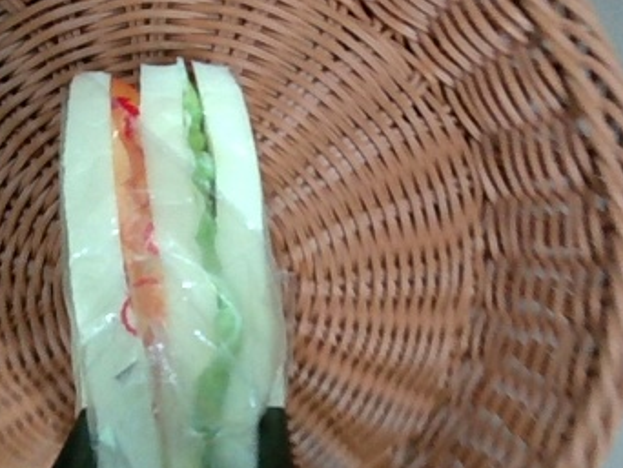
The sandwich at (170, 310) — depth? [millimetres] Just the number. 150
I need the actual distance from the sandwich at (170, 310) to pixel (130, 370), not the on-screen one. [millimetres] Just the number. 15
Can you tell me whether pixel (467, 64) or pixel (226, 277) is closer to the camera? pixel (226, 277)
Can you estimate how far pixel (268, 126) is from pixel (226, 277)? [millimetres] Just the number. 89
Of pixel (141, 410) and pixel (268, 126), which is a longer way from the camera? pixel (268, 126)
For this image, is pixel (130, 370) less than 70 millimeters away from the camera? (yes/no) no
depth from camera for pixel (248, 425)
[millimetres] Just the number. 149
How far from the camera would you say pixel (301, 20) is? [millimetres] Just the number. 224
